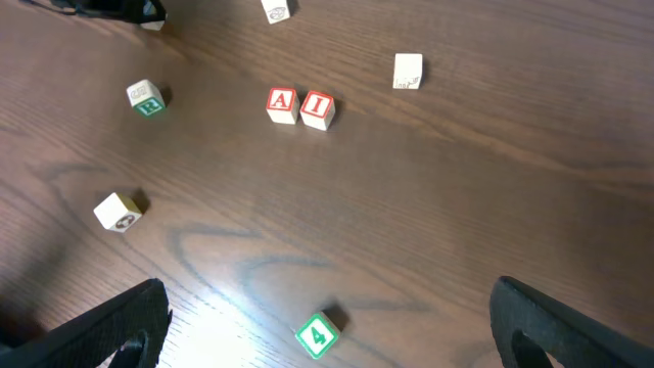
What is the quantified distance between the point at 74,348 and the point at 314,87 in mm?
389

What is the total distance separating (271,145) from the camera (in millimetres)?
401

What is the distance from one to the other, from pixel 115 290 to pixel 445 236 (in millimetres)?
366

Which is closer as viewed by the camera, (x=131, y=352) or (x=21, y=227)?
(x=131, y=352)

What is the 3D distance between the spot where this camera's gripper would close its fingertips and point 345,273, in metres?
0.259

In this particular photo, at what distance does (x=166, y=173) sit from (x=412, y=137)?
30.0 centimetres

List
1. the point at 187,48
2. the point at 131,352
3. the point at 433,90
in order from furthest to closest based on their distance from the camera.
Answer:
the point at 187,48
the point at 433,90
the point at 131,352

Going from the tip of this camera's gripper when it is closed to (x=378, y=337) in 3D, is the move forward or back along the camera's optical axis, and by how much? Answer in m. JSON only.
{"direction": "forward", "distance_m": 0.228}

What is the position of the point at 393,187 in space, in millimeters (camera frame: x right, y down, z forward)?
(77, 6, 367)

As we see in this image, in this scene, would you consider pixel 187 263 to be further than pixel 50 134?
No

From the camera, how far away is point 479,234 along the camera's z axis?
0.341 meters

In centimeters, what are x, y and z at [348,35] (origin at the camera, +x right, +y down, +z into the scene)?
(3.3, -19.4, 43.7)

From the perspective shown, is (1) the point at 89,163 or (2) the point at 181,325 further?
(1) the point at 89,163

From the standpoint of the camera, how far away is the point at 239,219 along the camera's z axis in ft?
1.238

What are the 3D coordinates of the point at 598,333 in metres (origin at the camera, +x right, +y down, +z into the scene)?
(0.053, 0.029, 0.064)

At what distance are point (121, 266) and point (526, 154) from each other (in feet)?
1.548

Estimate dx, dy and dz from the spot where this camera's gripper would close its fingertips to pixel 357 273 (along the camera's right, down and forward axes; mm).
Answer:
(35, 59, 249)

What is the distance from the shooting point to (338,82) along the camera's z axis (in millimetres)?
417

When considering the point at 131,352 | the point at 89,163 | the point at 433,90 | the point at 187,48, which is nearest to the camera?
the point at 131,352

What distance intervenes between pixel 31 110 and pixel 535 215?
65.6cm

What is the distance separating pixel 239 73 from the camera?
1.441 ft

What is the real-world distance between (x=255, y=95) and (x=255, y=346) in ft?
0.959

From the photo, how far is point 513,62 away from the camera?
396 millimetres

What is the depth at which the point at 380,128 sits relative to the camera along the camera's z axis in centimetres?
39.1

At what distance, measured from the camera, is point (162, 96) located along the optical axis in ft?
1.450

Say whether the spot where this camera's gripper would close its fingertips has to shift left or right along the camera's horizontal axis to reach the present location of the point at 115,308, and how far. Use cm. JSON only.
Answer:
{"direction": "left", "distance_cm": 4.7}

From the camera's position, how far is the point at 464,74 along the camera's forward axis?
1.310ft
